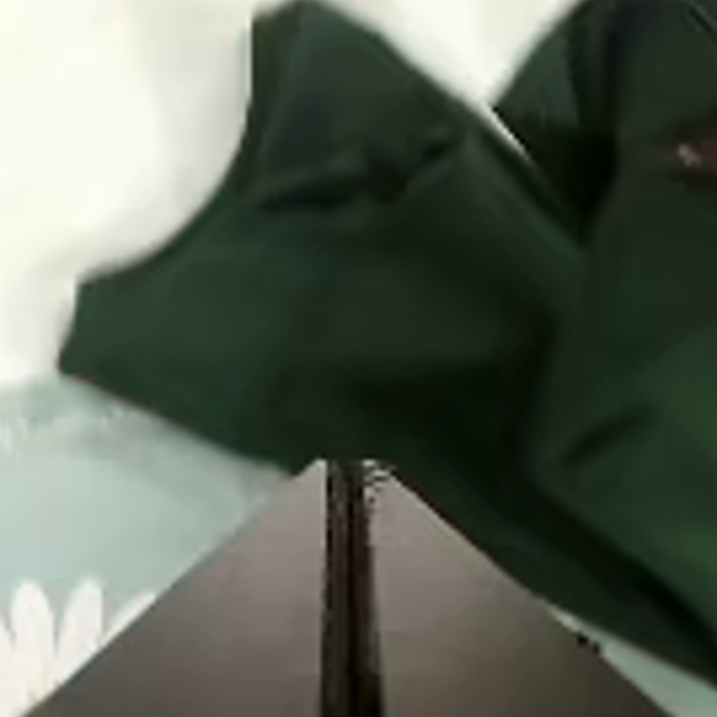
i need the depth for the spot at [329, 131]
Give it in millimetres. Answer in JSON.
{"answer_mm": 509}

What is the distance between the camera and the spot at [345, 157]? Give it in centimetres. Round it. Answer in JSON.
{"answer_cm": 50}

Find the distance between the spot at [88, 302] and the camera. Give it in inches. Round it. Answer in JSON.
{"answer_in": 18}

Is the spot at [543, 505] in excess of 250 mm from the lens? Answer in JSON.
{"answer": true}

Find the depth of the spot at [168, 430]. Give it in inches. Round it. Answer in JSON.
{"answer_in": 19}

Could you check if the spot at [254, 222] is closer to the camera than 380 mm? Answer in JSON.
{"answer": false}

